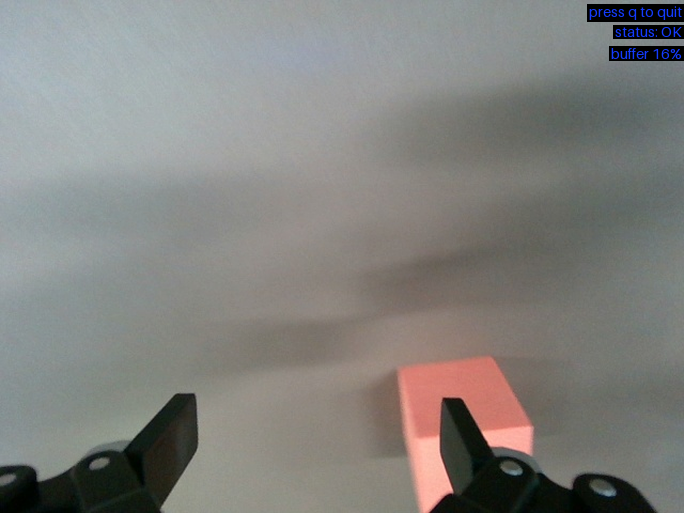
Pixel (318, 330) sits 9.8 inches from the camera.
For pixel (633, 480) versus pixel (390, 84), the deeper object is pixel (633, 480).
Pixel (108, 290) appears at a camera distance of 9.3 inches.
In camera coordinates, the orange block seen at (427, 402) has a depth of 8.7 inches.
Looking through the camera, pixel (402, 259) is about 9.0 inches away.
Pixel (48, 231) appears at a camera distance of 8.7 inches.
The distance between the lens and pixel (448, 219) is 8.7 inches.
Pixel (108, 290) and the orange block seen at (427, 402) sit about 7.5 inches from each other.
